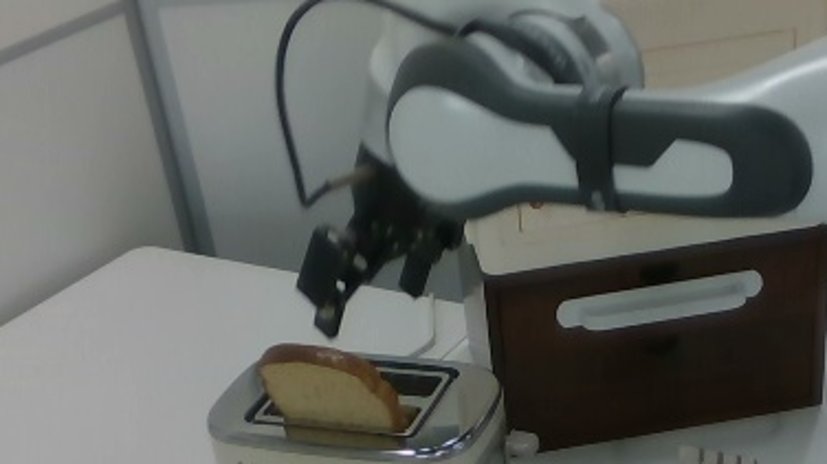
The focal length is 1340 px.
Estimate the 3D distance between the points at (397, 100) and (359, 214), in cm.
20.1
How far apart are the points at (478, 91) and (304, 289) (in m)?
0.29
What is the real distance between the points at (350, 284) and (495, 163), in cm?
26.9
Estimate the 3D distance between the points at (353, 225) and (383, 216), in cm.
3.2
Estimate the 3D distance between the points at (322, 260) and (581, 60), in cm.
26.5
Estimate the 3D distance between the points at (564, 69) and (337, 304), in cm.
28.9
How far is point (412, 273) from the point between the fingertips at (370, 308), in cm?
4.6
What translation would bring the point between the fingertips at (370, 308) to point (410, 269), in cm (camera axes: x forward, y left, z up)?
1.4, -3.0, 3.3
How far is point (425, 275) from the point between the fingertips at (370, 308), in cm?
5.1
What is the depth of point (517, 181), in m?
0.74
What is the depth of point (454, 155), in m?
0.75
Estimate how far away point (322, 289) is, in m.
0.96
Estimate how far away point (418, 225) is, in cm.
95.0
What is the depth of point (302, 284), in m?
0.97
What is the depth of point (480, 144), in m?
0.74
